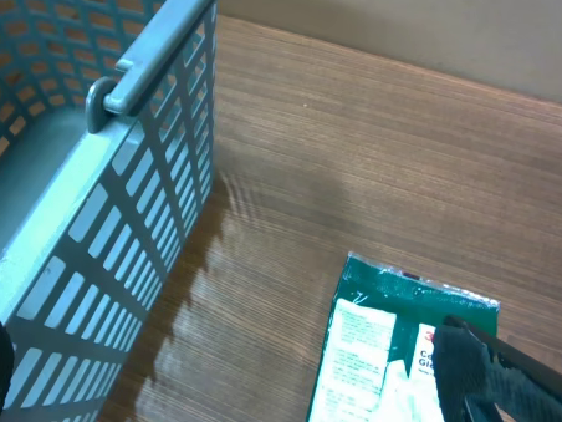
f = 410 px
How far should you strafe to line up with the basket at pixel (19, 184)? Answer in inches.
8.7 left
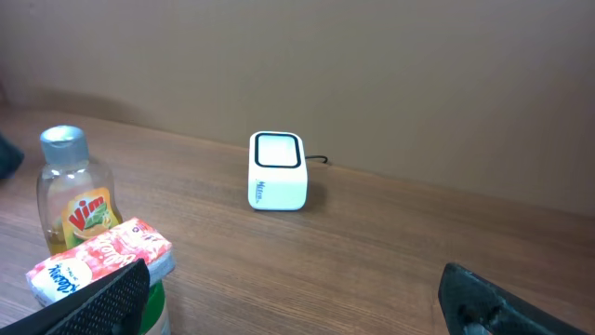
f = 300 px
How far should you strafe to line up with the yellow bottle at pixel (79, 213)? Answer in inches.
7.6 left
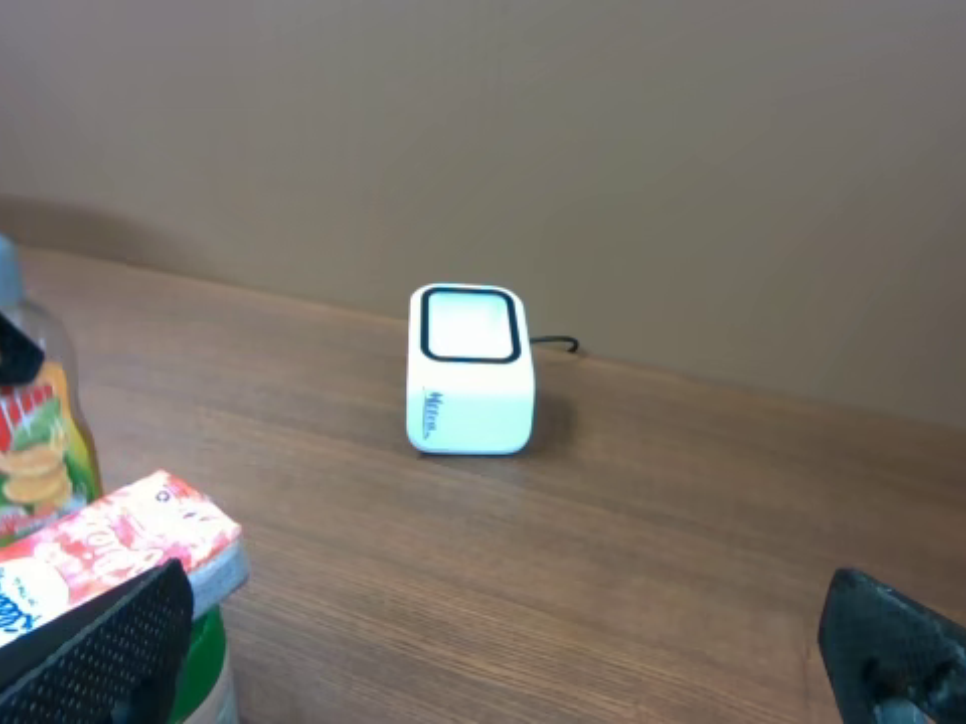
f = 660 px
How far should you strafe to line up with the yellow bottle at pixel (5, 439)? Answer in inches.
7.9 left
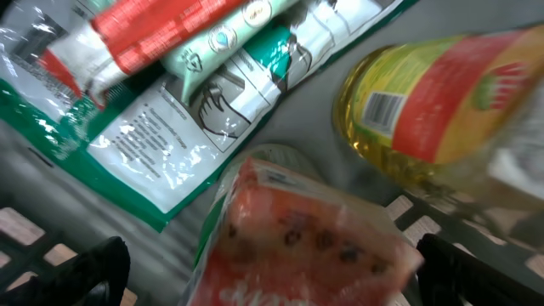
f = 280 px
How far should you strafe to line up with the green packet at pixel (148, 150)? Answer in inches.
2.8 left
